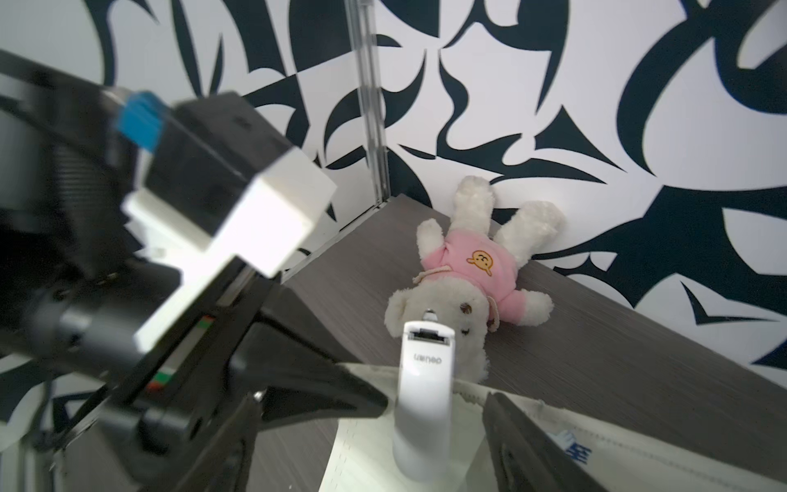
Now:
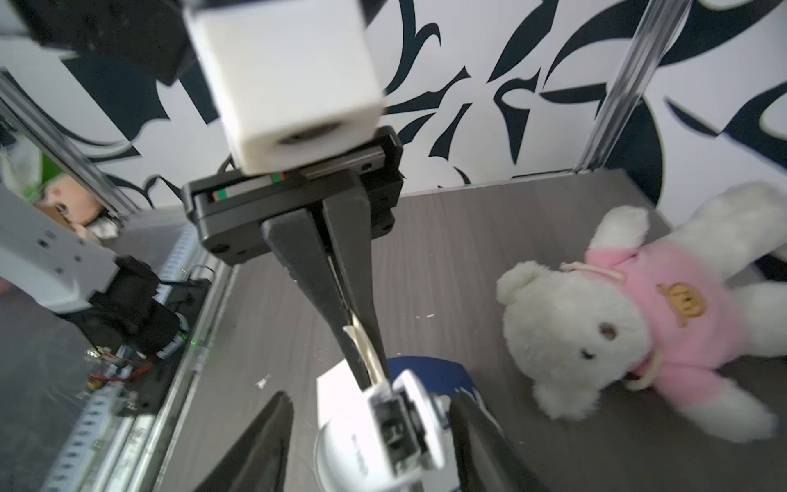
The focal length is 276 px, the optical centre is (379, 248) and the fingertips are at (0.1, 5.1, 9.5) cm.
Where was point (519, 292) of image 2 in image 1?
[403, 319]
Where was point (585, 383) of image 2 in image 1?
[475, 350]
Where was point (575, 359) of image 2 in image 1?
[461, 340]
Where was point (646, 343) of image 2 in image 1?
[485, 298]
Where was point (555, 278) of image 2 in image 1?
[417, 293]
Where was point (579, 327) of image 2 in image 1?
[451, 317]
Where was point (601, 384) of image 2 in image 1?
[482, 343]
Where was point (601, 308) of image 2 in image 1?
[454, 295]
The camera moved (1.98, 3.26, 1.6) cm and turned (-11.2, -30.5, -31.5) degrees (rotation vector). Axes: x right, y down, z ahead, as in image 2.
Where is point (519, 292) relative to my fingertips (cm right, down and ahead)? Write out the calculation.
Same point in image 1: (403, 319)
Lens distortion: small
Corrected for the turn = (403, 319) rotated by (11.2, 30.5, 31.5) degrees = (527, 318)
Disparity in y = 318 − 292 = 26 px
Pixels from centre = 318 − 248 = 70 px
Depth = (focal length × move down − pixels from centre × move ahead) ÷ disparity = (276 × 3.26 − 70 × 1.6) ÷ 26 = (899.76 − 112) ÷ 26 = 787.76 ÷ 26 = 30.3 cm
Right of the camera ≈ 15.5 cm
Down from the camera ≈ 4.6 cm
Offset = (right, down, depth) − fingertips = (15.5, 4.6, 30.3) − (0.1, 5.1, 9.5) = (15.4, -0.5, 20.8) cm
Between the fingers? no
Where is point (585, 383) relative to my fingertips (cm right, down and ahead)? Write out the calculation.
Same point in image 1: (475, 350)
Lens distortion: small, but non-square pixels can throw off triangulation
Estimated depth ≈ 25.1 cm
Right of the camera ≈ 18.9 cm
Down from the camera ≈ 11.5 cm
Offset = (right, down, depth) − fingertips = (18.9, 11.5, 25.1) − (0.1, 5.1, 9.5) = (18.8, 6.4, 15.6) cm
Between the fingers? no
